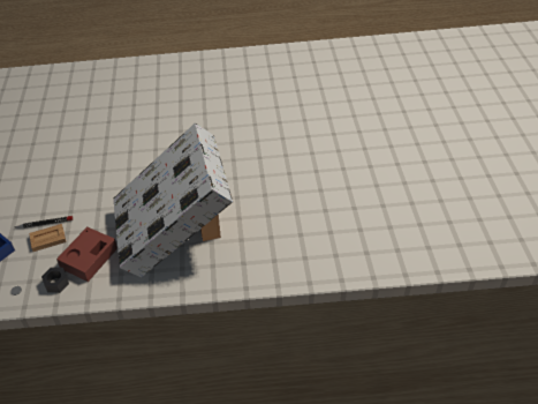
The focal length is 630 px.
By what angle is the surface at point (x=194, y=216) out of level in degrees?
90
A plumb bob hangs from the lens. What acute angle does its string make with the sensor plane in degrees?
46
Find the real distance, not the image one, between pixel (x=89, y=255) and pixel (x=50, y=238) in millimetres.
103
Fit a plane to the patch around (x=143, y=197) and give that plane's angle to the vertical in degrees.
50
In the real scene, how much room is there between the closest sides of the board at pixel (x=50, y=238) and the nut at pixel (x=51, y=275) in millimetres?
65
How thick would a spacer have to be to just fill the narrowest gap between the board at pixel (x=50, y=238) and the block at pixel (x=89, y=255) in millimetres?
29
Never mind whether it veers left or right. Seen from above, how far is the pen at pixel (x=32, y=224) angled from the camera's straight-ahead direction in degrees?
79
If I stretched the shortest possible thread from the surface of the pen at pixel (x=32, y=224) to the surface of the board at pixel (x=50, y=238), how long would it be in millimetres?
11
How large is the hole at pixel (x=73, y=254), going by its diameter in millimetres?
24
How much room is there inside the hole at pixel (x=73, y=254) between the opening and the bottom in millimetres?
7
